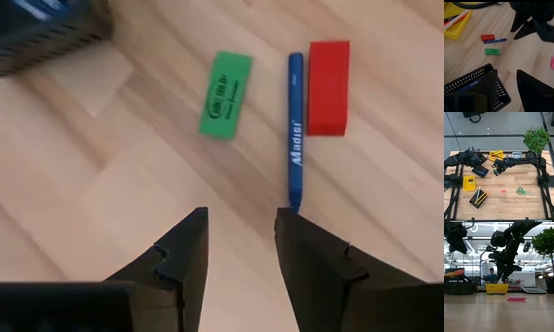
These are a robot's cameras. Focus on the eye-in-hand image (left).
depth of the spot at (x=280, y=101): 171mm
the blue pen at pixel (x=294, y=129)–the green eraser at pixel (x=226, y=97) distance: 42mm
distance from the spot at (x=234, y=133) to the red eraser at pixel (x=328, y=75): 60mm
estimated depth of the spot at (x=232, y=291): 179mm
straight-line distance the spot at (x=232, y=291) to the spot at (x=280, y=101): 116mm
farther object (the spot at (x=189, y=315) | the green eraser at pixel (x=226, y=97)): the green eraser at pixel (x=226, y=97)
